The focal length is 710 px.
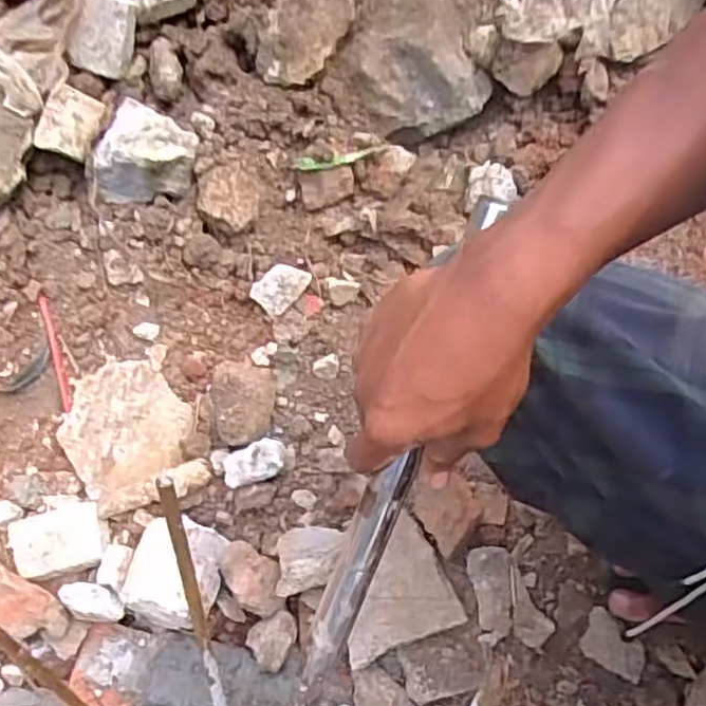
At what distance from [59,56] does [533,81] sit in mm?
518

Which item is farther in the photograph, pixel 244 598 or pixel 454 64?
pixel 454 64

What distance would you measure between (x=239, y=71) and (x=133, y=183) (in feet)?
0.574

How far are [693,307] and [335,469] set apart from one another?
0.399 meters

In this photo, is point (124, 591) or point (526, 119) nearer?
point (124, 591)

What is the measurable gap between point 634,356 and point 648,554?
0.135 meters

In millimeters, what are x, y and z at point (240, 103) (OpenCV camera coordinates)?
(-129, -276, 827)

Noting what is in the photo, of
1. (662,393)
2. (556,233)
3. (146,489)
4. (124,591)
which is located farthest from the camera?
(146,489)

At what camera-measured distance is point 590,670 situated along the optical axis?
28.27 inches

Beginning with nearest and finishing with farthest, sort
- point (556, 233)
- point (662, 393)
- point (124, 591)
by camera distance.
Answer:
point (556, 233), point (662, 393), point (124, 591)

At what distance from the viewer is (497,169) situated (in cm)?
81.9

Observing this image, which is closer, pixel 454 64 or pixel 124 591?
pixel 124 591

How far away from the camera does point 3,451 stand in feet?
2.653

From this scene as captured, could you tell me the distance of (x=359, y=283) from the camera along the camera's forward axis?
84.3 cm

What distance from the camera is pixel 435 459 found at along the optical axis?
0.413m

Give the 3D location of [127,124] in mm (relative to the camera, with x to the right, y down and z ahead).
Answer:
(-249, -247, 791)

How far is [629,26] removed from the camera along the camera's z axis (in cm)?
79.0

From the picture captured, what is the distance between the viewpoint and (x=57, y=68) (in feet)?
2.634

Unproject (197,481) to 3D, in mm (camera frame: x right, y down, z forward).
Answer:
(-175, 144, 768)

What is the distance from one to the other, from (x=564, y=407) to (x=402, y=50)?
476 mm

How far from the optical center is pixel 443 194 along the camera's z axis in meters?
0.859

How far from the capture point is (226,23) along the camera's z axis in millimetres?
830

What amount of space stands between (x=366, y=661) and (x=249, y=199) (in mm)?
526
